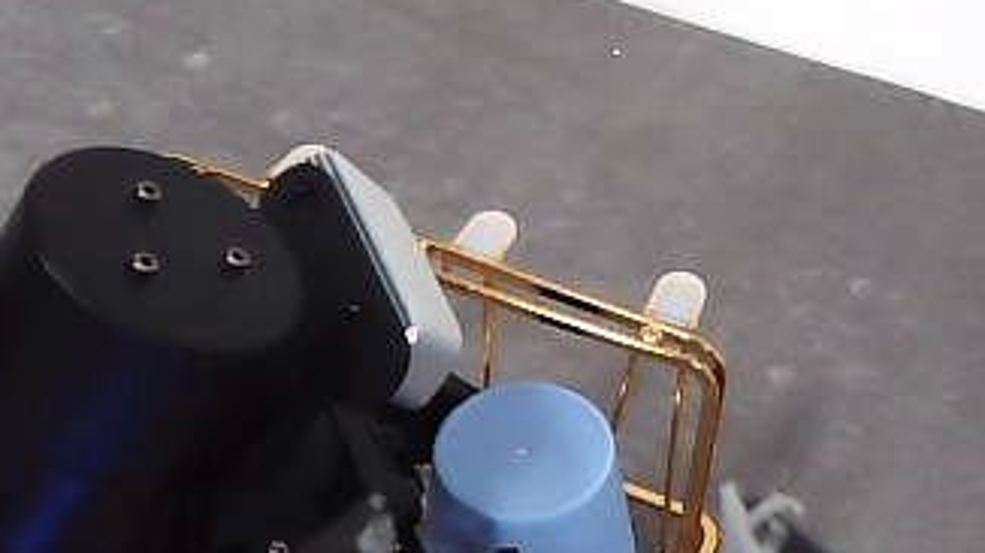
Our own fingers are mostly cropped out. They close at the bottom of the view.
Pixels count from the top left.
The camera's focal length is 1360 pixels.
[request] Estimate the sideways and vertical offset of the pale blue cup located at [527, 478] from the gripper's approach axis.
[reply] Left: 11 millimetres, then down: 84 millimetres
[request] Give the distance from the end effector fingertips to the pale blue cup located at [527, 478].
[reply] Approx. 177 millimetres
